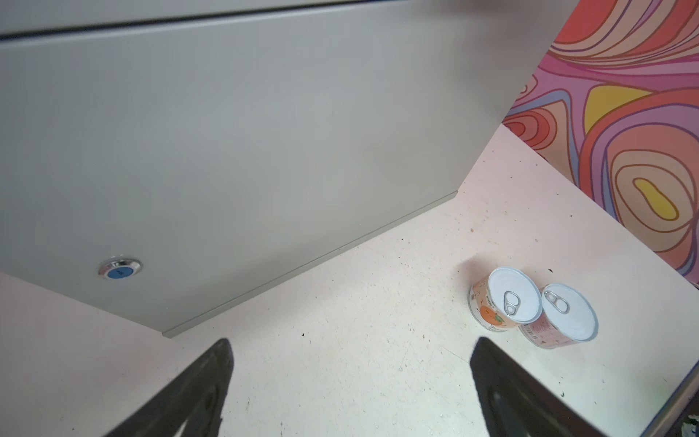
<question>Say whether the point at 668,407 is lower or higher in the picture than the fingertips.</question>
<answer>lower</answer>
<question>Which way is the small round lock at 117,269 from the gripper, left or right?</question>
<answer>left</answer>
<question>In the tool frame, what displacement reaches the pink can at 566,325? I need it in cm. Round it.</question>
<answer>29 centimeters to the right, 18 centimeters down, 17 centimeters forward</answer>
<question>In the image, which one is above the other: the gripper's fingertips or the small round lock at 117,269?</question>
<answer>the small round lock at 117,269</answer>
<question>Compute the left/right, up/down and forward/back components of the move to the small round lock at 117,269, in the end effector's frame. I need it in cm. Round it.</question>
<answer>19 centimeters to the left, 4 centimeters down, 10 centimeters forward</answer>
